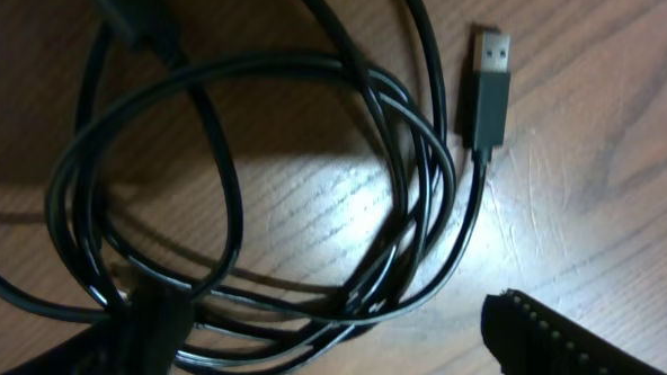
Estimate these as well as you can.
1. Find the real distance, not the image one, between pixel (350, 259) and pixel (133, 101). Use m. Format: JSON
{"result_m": 0.095}
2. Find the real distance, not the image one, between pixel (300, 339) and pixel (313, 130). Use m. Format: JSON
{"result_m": 0.090}
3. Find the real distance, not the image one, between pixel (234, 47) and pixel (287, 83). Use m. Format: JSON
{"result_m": 0.020}
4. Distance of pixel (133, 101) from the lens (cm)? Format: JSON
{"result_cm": 10.1}
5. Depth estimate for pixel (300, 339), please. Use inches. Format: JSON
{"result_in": 6.2}
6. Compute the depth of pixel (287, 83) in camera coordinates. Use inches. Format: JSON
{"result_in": 4.8}
